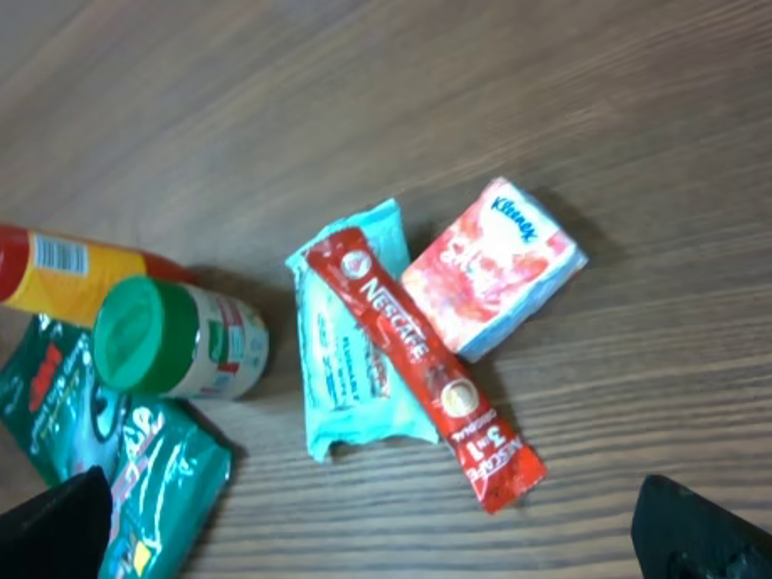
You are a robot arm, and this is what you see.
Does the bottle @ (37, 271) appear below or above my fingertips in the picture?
Above
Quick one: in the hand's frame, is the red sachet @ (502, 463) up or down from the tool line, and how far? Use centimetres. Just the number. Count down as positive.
+9.8
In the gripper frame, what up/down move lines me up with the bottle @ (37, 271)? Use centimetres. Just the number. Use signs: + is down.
+3.9
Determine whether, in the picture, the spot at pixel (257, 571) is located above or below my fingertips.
Below
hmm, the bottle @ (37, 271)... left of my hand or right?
left
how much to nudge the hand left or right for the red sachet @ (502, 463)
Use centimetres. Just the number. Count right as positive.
+5.8
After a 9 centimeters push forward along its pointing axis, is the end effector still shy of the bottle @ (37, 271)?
Yes
